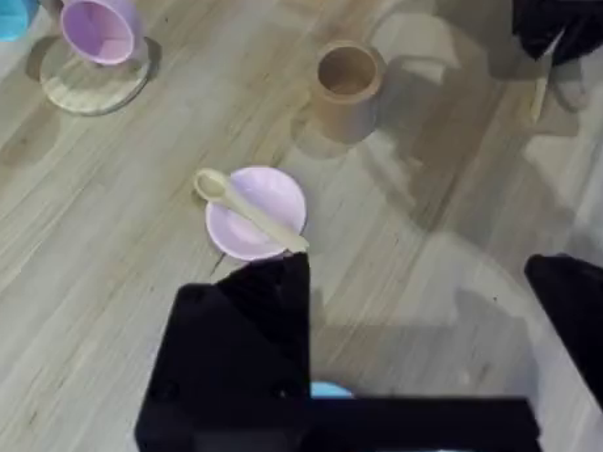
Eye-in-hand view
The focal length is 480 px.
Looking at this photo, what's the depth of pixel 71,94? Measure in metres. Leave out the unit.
0.430
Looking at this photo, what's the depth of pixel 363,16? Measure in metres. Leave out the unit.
0.447
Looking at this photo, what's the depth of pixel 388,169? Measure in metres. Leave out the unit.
0.392
